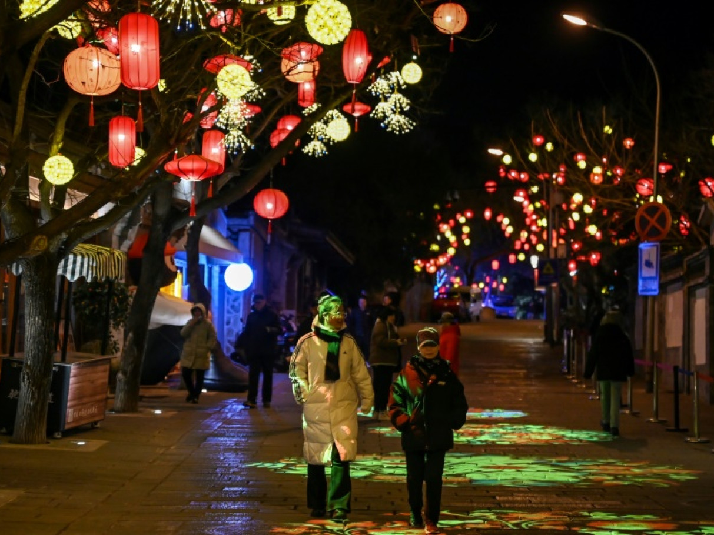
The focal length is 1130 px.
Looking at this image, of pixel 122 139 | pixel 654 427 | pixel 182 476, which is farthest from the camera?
pixel 654 427

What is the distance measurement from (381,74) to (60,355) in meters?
7.46

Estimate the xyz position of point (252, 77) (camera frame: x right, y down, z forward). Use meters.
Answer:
(-1.55, -2.81, 16.70)

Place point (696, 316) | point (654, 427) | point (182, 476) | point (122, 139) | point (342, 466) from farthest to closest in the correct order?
point (696, 316) → point (654, 427) → point (122, 139) → point (182, 476) → point (342, 466)

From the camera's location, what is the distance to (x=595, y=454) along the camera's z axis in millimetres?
13393

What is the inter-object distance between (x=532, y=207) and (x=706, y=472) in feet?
116

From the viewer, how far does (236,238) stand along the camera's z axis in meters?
32.7

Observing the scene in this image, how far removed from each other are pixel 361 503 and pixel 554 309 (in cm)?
4127

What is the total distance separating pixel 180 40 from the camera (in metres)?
13.4

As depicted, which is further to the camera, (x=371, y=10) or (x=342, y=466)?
(x=371, y=10)

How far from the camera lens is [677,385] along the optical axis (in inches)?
617

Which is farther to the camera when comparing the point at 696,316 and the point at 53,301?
the point at 696,316

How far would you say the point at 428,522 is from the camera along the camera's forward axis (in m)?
8.61

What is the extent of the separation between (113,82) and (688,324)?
14977mm

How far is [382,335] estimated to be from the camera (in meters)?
17.1

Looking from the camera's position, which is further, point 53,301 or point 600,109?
point 600,109

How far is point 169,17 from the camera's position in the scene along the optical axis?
13009 millimetres

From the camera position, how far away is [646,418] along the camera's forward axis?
17.9m

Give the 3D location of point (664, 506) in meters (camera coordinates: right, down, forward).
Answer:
(2.68, 2.08, 9.79)

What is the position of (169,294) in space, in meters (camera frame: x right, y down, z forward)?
(-3.99, 0.58, 24.05)

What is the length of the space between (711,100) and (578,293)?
14.6 metres

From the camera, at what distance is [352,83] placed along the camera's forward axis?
14845 mm

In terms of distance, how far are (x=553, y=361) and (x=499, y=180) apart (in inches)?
1101
